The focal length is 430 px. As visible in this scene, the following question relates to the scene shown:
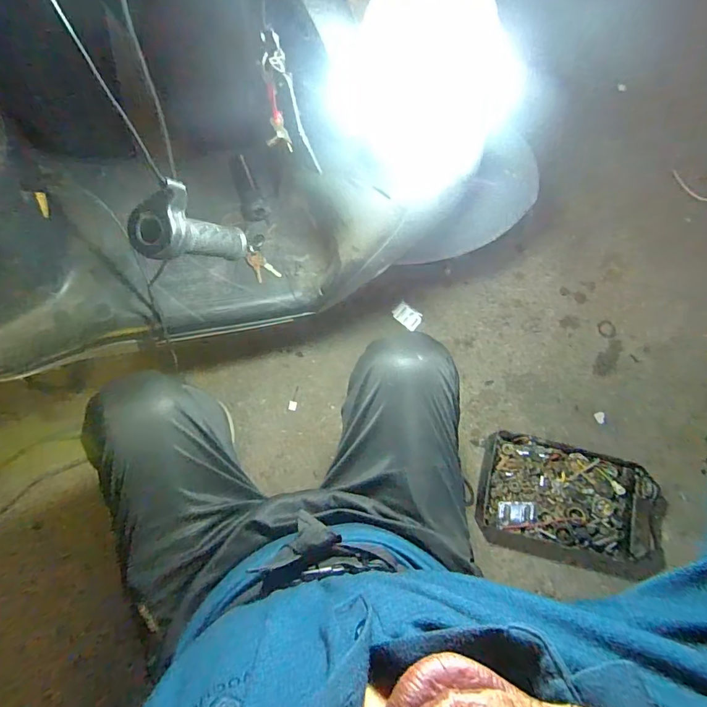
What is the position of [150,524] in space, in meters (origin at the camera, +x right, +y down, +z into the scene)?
(-0.229, 0.194, 0.485)

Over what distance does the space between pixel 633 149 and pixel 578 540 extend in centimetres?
91.0

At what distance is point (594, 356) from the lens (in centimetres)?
104.5

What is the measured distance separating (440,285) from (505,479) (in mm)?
483

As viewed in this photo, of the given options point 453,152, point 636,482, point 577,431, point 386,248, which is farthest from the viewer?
point 577,431

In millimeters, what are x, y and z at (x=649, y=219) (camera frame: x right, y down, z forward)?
(717, -325, 1037)

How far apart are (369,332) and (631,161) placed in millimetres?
751

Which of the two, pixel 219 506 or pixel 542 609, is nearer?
pixel 542 609

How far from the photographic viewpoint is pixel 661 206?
100.8 cm

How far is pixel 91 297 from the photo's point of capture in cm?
70.9

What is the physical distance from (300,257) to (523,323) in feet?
1.99

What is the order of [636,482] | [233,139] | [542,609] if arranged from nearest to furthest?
[542,609] → [233,139] → [636,482]

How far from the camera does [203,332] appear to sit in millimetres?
761

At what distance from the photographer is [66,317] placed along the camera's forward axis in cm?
70.0

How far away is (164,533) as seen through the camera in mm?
488

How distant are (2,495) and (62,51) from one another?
2.981ft

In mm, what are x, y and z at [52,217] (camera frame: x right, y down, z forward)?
(-457, -206, 650)

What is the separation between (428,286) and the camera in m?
1.07

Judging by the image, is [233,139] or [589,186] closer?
[233,139]

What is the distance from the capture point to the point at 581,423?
100.9cm

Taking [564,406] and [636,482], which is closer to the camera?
[636,482]

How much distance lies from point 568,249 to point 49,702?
5.025ft

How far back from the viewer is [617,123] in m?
1.04
